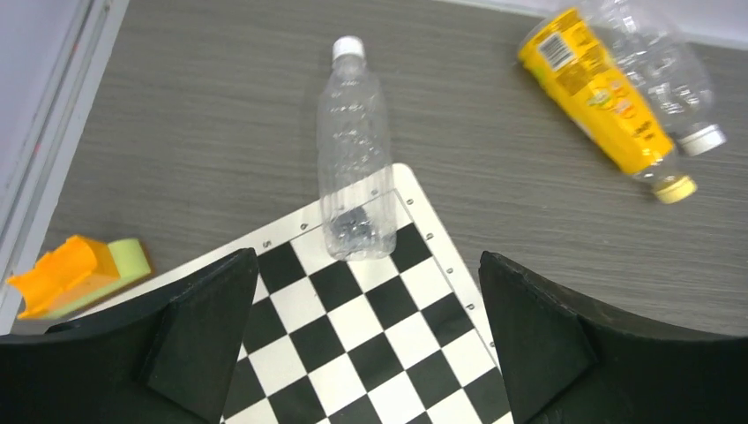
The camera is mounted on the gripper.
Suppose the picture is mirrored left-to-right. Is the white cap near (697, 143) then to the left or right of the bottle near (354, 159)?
Left.

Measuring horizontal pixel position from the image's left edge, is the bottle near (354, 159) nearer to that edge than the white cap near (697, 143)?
Yes.

